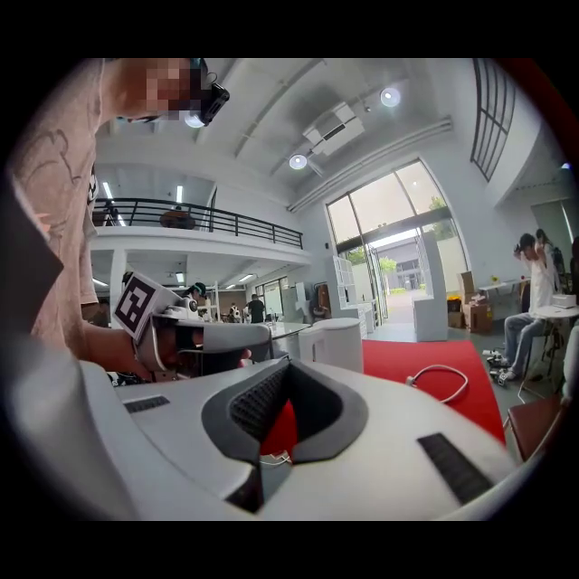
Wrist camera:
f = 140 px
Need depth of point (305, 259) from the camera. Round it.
Point (305, 259) sits about 4.3 m away.
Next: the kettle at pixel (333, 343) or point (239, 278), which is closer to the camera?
Should be the kettle at pixel (333, 343).
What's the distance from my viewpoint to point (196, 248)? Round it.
Maybe 2.4 m.
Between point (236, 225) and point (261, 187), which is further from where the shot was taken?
Point (261, 187) is further away.
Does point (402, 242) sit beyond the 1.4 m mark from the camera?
yes
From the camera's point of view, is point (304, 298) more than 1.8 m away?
yes
